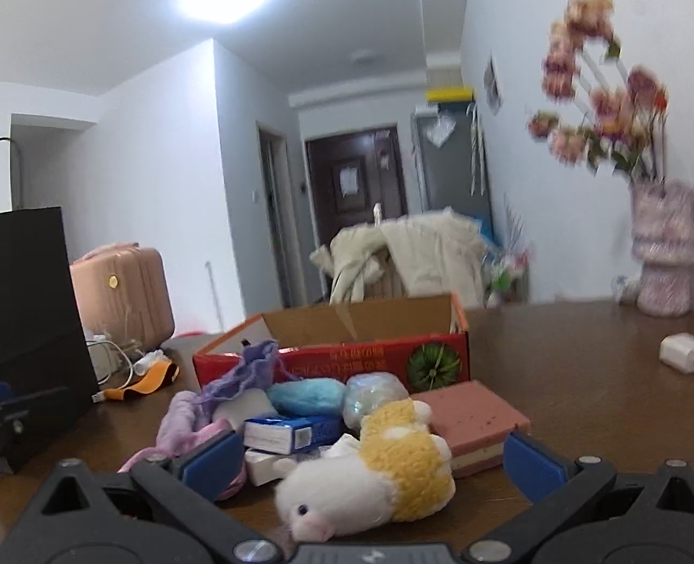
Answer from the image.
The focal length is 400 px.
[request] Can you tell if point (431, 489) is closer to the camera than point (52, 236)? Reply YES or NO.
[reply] YES
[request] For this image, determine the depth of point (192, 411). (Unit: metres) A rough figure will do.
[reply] 0.3m
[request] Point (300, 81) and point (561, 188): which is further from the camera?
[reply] Point (300, 81)
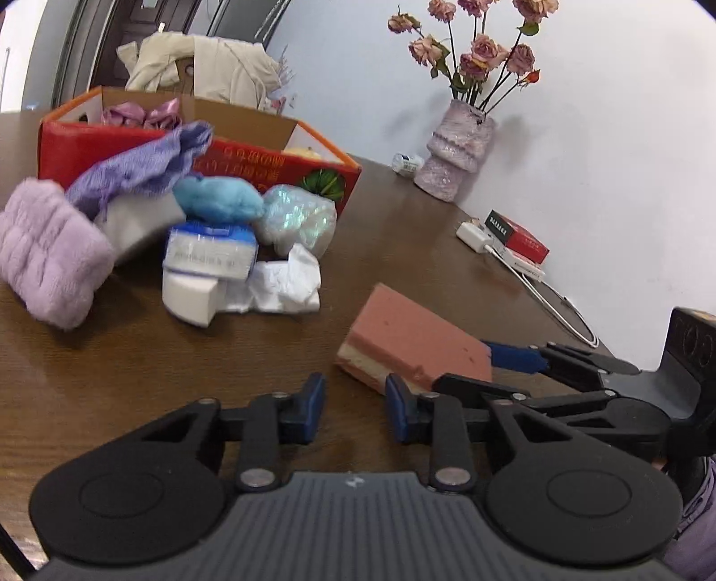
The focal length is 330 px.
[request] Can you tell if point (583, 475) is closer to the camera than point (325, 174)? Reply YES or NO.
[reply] YES
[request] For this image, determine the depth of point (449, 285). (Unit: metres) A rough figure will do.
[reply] 0.4m
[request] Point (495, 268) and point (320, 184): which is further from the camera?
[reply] Point (495, 268)
